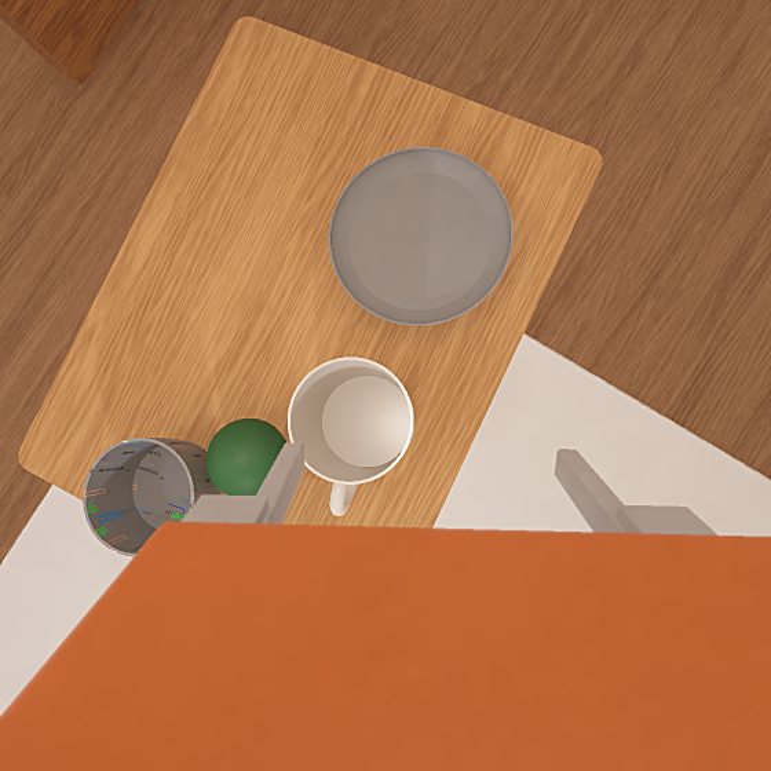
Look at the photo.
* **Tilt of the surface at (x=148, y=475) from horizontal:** 0°
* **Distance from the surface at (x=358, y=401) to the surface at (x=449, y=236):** 16.9 cm
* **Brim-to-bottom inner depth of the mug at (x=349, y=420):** 9.1 cm
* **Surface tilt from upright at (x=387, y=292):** 90°
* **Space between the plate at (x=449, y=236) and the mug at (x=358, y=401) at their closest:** 4.6 cm
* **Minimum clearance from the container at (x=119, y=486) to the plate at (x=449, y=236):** 18.9 cm
